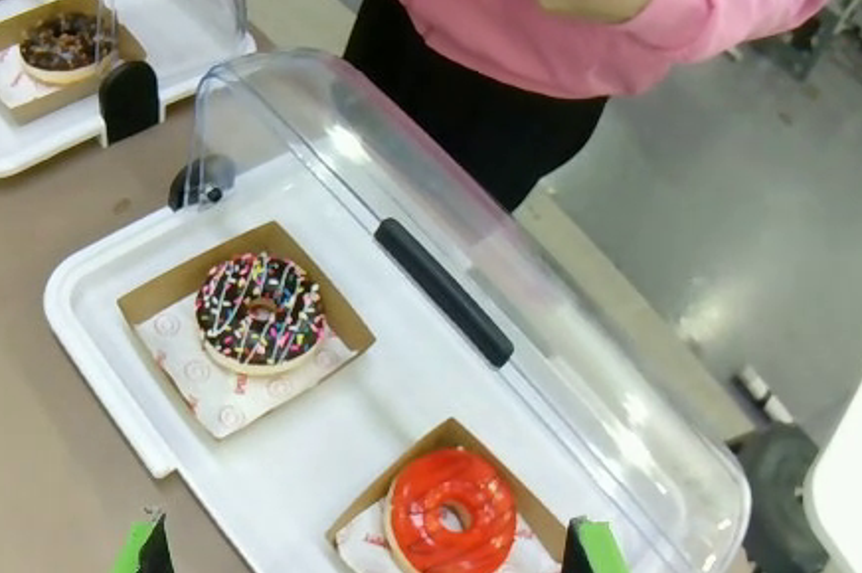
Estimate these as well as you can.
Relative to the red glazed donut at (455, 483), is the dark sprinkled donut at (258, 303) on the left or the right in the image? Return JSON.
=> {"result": "left"}
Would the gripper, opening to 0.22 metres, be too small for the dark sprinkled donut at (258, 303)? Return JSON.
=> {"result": false}
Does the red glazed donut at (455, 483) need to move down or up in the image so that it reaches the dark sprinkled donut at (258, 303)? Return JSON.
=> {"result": "up"}
